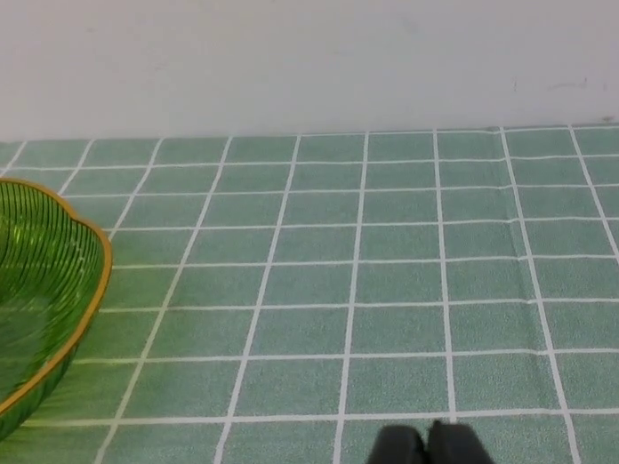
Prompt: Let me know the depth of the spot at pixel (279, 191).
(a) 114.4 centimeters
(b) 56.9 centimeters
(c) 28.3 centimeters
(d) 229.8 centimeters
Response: b

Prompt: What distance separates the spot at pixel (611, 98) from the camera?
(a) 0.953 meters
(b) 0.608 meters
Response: b

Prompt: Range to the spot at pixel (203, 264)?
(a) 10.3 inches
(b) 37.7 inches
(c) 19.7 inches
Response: c

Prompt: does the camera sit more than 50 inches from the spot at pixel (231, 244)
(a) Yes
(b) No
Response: b

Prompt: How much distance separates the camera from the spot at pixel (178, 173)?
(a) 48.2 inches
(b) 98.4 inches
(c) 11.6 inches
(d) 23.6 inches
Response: d

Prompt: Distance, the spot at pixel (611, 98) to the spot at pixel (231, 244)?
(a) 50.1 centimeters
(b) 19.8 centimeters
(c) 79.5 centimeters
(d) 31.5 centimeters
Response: d

